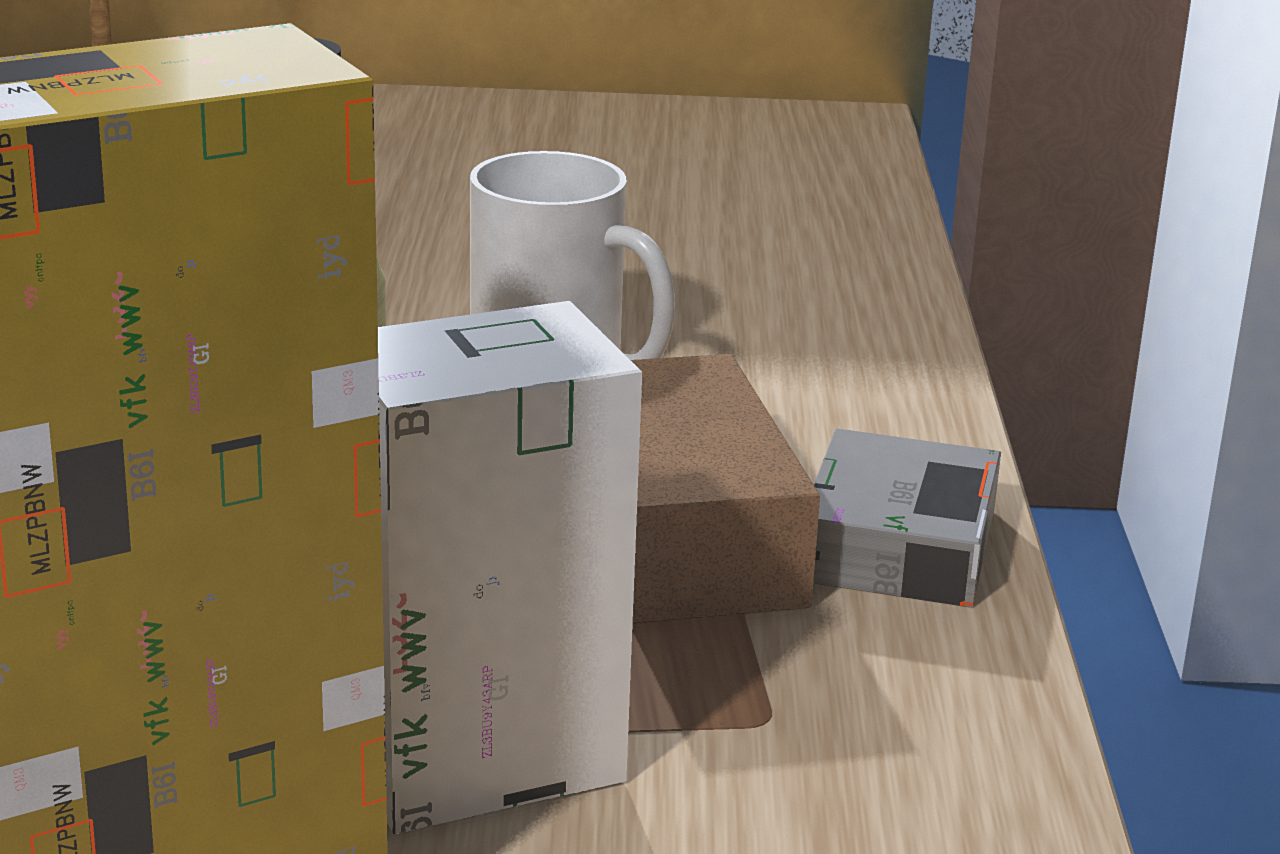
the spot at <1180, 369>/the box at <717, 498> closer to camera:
The box at <717, 498>
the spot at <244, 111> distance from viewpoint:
23 in
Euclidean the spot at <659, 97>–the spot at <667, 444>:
25 in
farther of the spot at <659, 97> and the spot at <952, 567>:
The spot at <659, 97>
